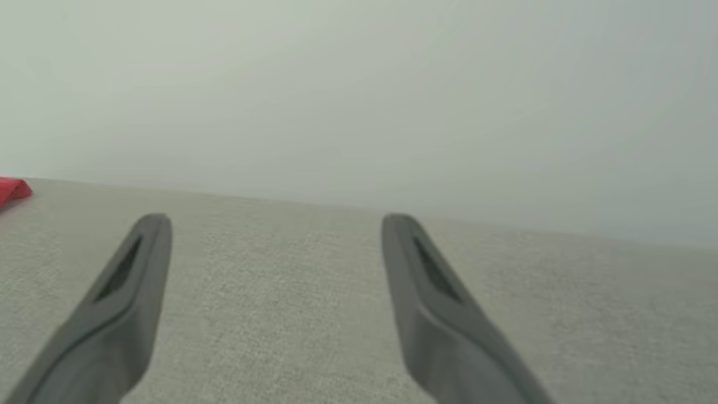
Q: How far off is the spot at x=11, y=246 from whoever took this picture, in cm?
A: 39.8
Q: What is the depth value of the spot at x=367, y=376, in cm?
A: 27.4
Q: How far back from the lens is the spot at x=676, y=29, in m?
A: 0.514
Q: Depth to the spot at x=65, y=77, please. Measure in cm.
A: 71.2
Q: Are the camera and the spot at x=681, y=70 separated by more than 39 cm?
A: Yes.
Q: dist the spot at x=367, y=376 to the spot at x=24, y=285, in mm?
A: 252
